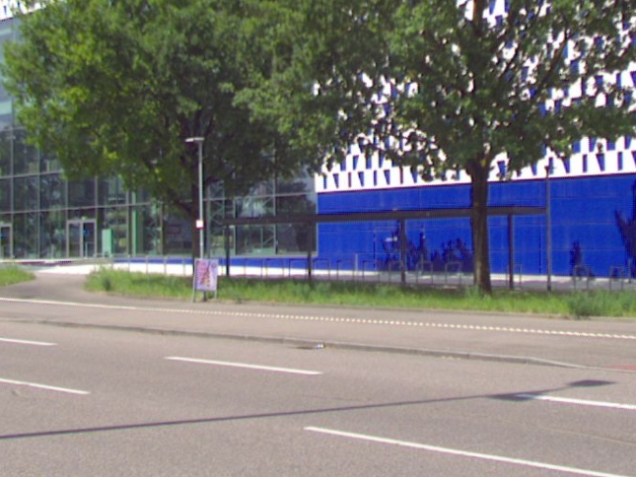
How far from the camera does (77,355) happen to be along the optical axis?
605 inches

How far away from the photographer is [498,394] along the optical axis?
11.1 metres

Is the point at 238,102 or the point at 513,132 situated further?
the point at 238,102

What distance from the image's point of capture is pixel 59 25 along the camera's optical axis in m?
33.7

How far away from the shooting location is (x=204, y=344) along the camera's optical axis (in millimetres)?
18207

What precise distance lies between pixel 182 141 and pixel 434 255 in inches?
553

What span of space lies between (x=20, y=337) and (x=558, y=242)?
26204 millimetres

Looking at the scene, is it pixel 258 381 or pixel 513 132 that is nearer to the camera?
pixel 258 381

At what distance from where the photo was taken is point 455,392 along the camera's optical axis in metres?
11.2

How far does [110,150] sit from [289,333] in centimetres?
1856

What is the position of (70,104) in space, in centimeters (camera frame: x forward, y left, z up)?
(3027, 767, 402)

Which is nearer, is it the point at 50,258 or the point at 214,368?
the point at 214,368

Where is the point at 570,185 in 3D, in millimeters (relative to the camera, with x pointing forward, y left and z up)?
(40022, -10208, 2091)

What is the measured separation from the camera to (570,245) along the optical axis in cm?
4001

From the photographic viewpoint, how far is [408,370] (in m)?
13.8

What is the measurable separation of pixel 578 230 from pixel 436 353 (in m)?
25.4

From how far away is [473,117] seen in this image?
25340 mm

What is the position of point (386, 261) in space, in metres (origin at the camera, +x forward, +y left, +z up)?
(45.23, -3.12, -1.02)

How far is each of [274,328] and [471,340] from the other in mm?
4642

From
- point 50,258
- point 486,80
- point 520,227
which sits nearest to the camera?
point 486,80

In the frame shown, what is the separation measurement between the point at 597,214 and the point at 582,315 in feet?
63.7

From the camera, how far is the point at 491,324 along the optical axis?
803 inches

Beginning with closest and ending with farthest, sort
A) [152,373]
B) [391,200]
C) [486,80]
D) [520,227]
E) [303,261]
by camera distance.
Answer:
[152,373], [486,80], [520,227], [391,200], [303,261]
